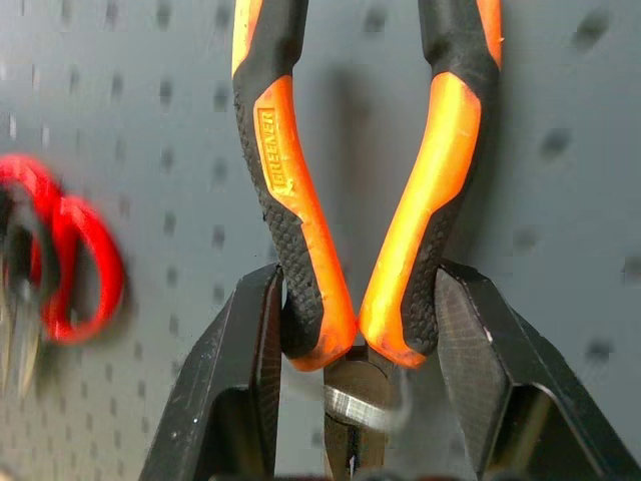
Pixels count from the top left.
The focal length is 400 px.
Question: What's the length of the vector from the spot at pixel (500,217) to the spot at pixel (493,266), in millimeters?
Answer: approx. 13 millimeters

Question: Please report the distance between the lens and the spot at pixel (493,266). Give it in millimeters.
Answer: approx. 105 millimeters

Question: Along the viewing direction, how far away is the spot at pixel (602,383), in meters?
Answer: approx. 0.105 meters

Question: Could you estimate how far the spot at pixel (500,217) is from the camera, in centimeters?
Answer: approx. 10.1 centimeters

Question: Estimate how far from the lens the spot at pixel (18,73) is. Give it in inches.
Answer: approx. 6.4 inches

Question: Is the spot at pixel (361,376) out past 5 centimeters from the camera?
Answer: yes

